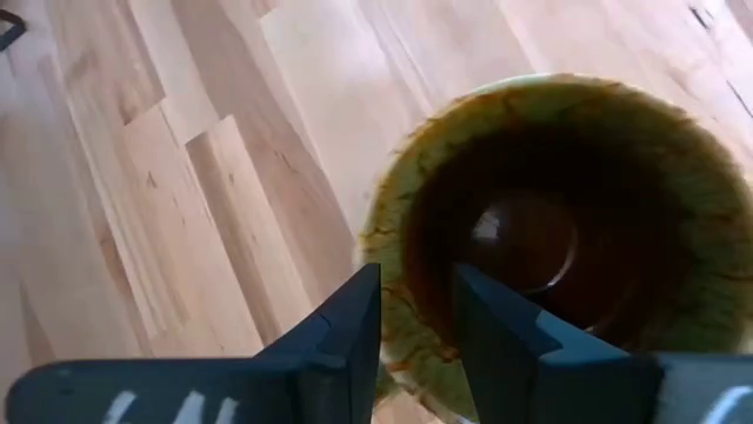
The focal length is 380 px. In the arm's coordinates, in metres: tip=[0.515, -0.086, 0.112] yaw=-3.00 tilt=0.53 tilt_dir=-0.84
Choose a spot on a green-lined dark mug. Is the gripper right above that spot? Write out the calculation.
Green-lined dark mug: pixel (573, 223)
Where the gripper would land: (463, 261)
Error right in the picture ≈ 0.054 m
Error up in the picture ≈ 0.020 m
Picture right, in the arm's axes = (cos(yaw), sin(yaw)) = (cos(-3.00), sin(-3.00)) = (-0.990, -0.141)
Picture up, in the arm's axes = (-sin(yaw), cos(yaw)) = (0.141, -0.990)
Move = error right × picture right + error up × picture up = 0.054 × (-0.990, -0.141) + 0.020 × (0.141, -0.990) = (-0.051, -0.027) m
Target = tip + move = (0.515, -0.086) + (-0.051, -0.027) = (0.464, -0.113) m
Distance to move = √((-0.051)² + (-0.027)²) = 0.058 m
Lined up (within 0.02 m)? 0.058 ≥ 0.02, so no
